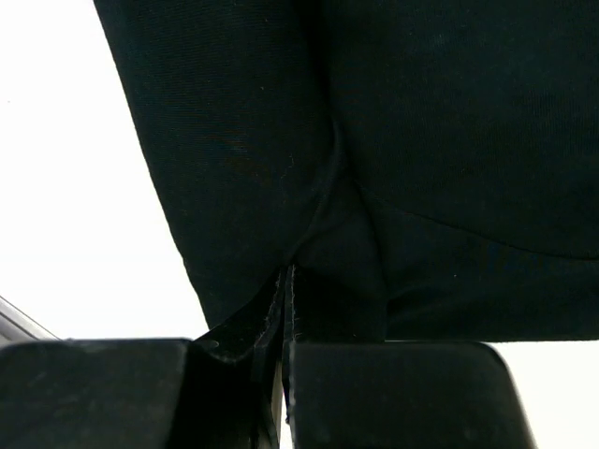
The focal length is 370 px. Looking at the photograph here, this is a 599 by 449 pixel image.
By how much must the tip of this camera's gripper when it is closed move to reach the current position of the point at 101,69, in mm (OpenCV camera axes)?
(-81, -88, 10)

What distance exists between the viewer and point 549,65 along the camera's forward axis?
0.332 feet

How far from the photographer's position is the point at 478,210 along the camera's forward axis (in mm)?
123

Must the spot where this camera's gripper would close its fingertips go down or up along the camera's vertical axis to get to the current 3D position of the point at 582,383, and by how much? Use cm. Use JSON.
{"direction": "down", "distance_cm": 4.4}

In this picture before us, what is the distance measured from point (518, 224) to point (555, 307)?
0.117 feet

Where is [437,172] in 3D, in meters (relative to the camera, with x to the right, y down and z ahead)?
(0.044, -0.018, 0.119)

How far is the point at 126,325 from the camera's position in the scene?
0.195m

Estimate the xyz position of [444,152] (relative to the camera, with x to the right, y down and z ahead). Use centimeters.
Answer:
(4.5, -2.4, 11.5)

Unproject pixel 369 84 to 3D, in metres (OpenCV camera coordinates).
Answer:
(0.020, -0.043, 0.111)

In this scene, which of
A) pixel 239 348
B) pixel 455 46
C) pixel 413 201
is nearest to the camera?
pixel 239 348

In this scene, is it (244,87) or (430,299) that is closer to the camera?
(244,87)

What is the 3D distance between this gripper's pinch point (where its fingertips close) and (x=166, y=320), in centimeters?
8.0

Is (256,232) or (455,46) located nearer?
(455,46)

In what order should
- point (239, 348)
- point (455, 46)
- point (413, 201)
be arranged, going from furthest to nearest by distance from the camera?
point (413, 201), point (455, 46), point (239, 348)

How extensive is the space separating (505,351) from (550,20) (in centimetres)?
12.1

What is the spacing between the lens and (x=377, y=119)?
11.5cm

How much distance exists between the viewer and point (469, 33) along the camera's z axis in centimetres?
10.0

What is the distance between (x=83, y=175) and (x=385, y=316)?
153 mm

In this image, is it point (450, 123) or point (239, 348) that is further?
point (450, 123)

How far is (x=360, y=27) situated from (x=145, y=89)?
0.068m

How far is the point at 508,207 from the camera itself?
12.0 centimetres

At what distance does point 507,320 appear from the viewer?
0.137 meters

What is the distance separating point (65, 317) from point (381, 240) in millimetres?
180

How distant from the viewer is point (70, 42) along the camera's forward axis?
15.9 centimetres

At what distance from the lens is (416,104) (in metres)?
0.110

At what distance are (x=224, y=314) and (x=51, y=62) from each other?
13.6cm

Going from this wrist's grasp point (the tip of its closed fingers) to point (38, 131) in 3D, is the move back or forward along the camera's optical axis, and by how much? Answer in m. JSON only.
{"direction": "forward", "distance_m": 0.026}
